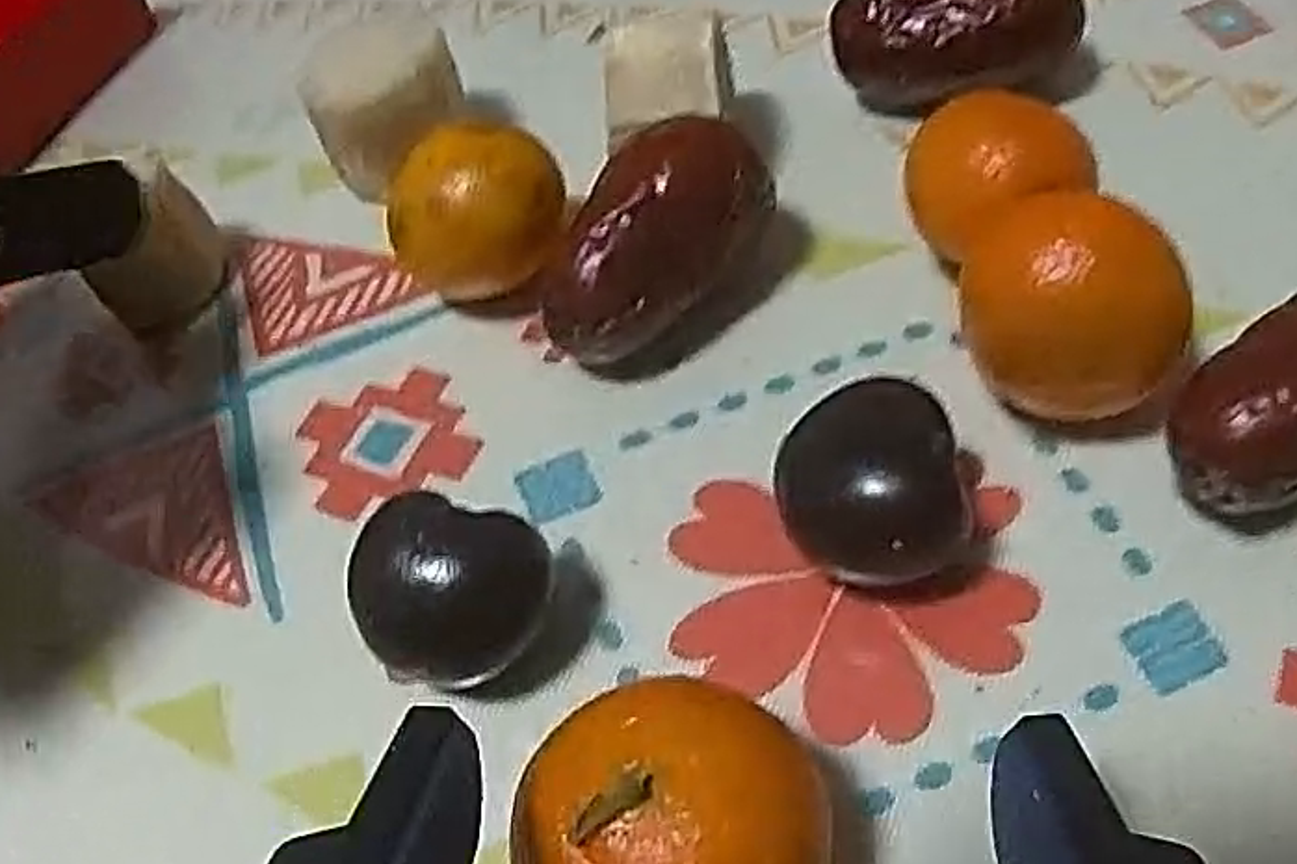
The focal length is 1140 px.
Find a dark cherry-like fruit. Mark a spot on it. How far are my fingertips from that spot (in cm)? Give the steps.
Where the fingertips would meet: pixel (738, 750), depth: about 12.9 cm
Dark cherry-like fruit: pixel (876, 500), depth: about 14.6 cm
Forward = object depth - fingertip depth = 14.6 - 12.9 = 1.7 cm
Right of the fingertips: about 1.8 cm
Down from the fingertips: about -2.8 cm
Distance = sqrt(forward^2 + right^2 + down^2) = sqrt(1.7^2 + 1.8^2 + (-2.8)^2) = 3.7 cm
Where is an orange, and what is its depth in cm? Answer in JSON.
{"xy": [669, 827], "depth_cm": 11.3}
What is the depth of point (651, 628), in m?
0.163
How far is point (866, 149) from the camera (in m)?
0.221
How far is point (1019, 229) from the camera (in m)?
0.158
